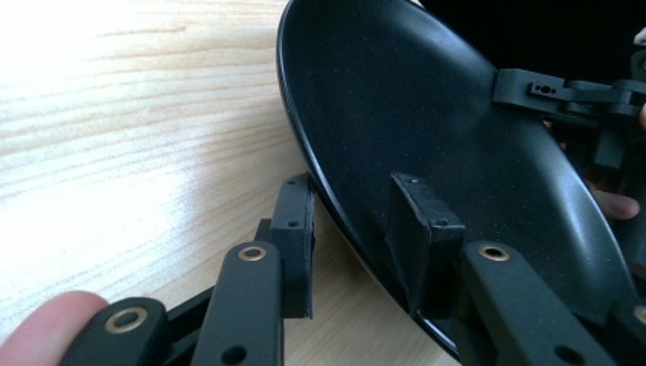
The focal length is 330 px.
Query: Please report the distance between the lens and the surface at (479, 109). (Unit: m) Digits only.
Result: 0.221
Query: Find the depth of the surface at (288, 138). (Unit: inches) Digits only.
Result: 7.3
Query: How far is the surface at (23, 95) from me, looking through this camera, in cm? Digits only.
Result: 12.4
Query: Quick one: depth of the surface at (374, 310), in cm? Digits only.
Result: 15.8
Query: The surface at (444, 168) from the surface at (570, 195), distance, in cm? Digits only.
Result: 8.6
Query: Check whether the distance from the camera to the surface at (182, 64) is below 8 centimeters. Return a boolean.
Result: False
